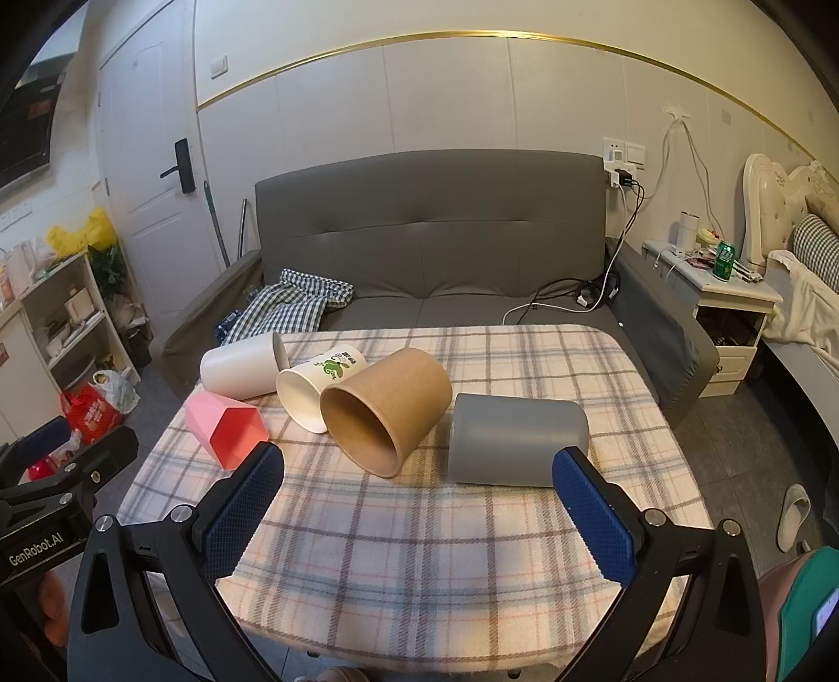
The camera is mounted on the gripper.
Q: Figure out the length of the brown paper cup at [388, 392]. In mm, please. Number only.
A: 116
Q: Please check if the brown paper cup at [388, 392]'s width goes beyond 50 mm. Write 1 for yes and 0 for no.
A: 1
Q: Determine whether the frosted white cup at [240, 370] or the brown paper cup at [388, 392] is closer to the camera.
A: brown paper cup
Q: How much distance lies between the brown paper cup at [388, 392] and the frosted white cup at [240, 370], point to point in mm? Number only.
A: 196
